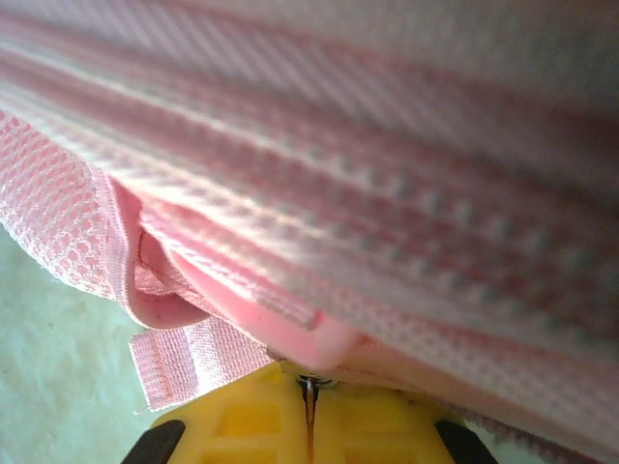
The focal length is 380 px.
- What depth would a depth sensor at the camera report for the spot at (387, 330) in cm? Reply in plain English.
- It's 5.0 centimeters away.
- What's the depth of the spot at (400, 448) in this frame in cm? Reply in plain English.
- Somewhere near 5.8 centimeters.
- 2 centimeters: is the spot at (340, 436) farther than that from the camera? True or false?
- True.
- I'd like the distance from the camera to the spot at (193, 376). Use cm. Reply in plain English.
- That's 12.8 centimeters.
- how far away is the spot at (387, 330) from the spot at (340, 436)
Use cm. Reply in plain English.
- They're about 2.2 centimeters apart.
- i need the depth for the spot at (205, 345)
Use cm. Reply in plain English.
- The spot at (205, 345) sits about 12.6 centimeters away.
